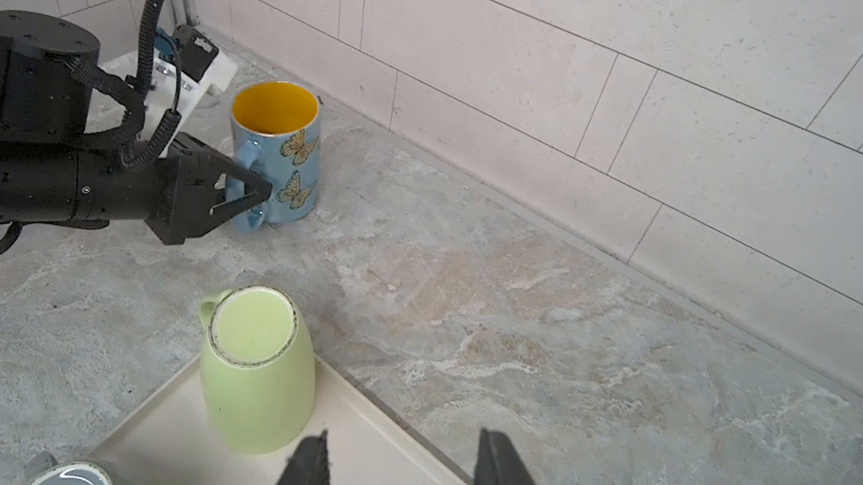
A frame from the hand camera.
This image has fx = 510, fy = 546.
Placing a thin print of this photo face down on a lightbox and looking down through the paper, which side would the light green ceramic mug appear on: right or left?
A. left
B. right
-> B.
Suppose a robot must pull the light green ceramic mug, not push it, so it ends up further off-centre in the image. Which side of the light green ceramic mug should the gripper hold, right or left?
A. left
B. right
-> A.
